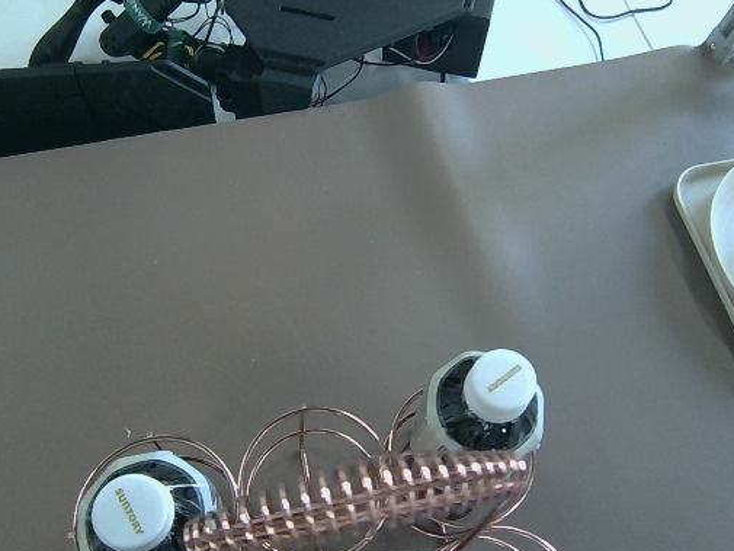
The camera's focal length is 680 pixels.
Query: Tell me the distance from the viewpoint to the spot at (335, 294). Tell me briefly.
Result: Around 55.2 centimeters.
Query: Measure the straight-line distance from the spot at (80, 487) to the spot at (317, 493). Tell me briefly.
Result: Best guess: 34.6 centimeters.
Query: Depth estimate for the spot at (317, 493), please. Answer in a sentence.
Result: The camera is 18.9 centimeters from the spot at (317, 493).
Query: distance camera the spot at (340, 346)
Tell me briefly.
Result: Somewhere near 53.2 centimeters.
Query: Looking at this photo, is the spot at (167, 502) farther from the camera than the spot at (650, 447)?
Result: no
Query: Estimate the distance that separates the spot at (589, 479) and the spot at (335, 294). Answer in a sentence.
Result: That's roughly 24.3 centimeters.
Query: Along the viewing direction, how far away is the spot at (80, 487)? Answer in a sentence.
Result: The camera is 46.8 centimeters from the spot at (80, 487).
